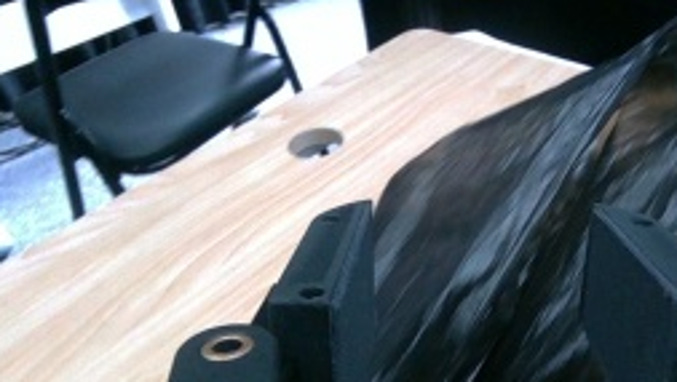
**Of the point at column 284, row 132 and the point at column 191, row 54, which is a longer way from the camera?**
point at column 191, row 54

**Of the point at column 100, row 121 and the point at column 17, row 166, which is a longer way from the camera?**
point at column 17, row 166

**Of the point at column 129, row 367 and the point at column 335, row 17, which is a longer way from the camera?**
point at column 335, row 17

